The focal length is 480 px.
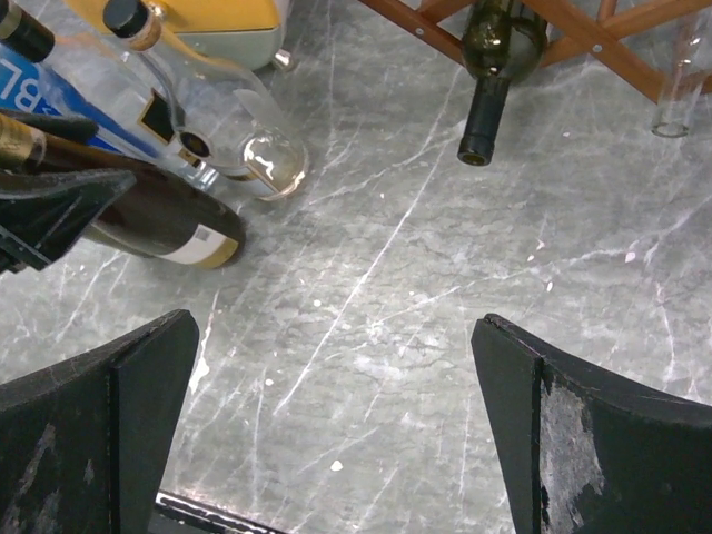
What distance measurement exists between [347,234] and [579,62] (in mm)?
293

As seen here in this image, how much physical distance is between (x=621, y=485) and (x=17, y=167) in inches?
13.49

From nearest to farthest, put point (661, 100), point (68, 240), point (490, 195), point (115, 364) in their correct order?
point (115, 364), point (68, 240), point (661, 100), point (490, 195)

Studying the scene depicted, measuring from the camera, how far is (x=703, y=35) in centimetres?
38.6

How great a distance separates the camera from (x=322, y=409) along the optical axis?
18.76 inches

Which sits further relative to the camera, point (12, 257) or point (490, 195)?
point (490, 195)

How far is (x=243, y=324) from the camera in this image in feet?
1.693

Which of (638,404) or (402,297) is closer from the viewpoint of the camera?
(638,404)

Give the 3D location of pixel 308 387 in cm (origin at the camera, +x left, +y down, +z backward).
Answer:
(4.8, 12.1, -48.4)

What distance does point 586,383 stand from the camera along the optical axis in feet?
0.287

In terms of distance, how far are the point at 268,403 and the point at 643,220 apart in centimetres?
40.0

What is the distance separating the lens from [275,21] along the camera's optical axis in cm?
46.4

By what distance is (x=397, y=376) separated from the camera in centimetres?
46.5

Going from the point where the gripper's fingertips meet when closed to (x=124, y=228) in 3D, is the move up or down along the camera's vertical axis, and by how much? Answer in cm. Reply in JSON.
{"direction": "up", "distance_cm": 4.9}

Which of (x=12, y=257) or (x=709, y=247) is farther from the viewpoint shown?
(x=709, y=247)

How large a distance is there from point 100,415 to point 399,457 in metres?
0.395

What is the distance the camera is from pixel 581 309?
17.27 inches

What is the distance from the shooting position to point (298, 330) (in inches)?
19.64

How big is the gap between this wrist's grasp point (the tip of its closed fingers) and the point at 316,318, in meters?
0.351

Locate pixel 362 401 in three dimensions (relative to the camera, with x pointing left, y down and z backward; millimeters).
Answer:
(-6, 130, -469)

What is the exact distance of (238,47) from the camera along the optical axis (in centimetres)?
50.4

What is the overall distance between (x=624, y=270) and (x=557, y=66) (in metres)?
0.219

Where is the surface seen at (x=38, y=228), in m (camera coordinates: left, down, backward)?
(0.197, -0.024, -0.296)

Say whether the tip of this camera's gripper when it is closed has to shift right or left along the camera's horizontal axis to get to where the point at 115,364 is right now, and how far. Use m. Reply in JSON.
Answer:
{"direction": "left", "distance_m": 0.044}

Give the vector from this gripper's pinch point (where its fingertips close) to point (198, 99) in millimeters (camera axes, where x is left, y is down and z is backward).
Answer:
(118, -151, -232)

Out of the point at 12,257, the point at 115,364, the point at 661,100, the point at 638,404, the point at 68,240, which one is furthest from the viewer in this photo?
the point at 661,100

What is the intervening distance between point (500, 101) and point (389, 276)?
0.627ft
